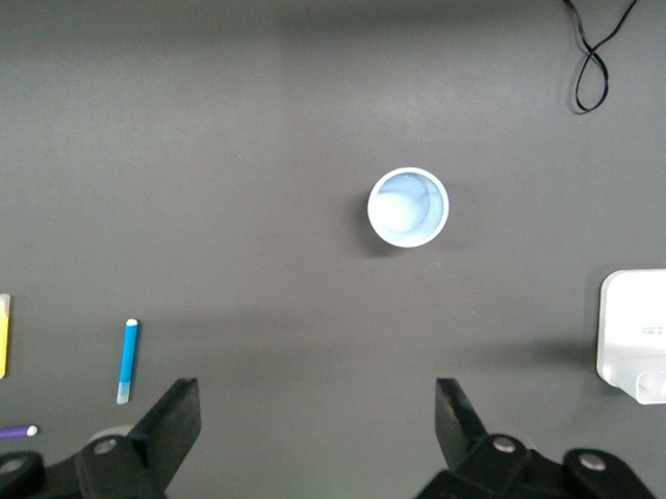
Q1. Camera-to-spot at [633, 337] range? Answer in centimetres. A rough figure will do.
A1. Seen from the camera, the spot at [633, 337] lies at a depth of 56 cm.

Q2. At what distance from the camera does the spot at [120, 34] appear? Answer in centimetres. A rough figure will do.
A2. The spot at [120, 34] has a depth from the camera of 53 cm.

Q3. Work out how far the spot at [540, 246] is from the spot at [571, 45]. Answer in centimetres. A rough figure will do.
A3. Measured in 3D, the distance from the spot at [540, 246] to the spot at [571, 45] is 26 cm.

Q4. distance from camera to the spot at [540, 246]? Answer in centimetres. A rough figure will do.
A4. From where the picture was taken, the spot at [540, 246] is about 56 cm away.

